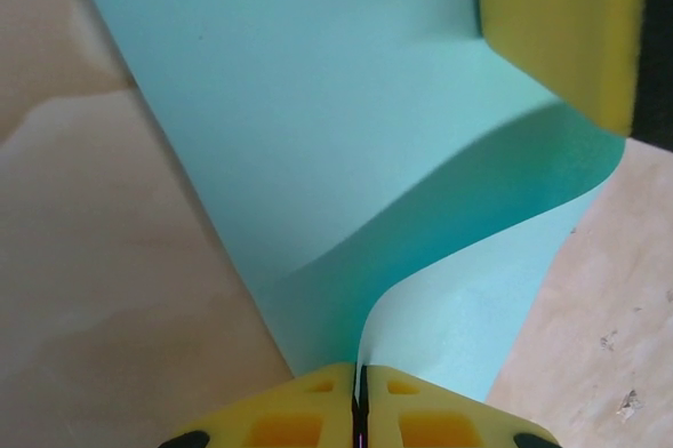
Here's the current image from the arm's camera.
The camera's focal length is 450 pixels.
Would a 40 millimetres advance of the TCP along its approach vector fall short of the paper at (313, 78)? No
The brownish stain at (43, 66) within 180 millimetres of the fingers' ends? Yes
Tell me how to nudge the arm so it's aiming right at the paper at (313, 78). Roughly is fine. 9 millimetres to the left; 60 millimetres up
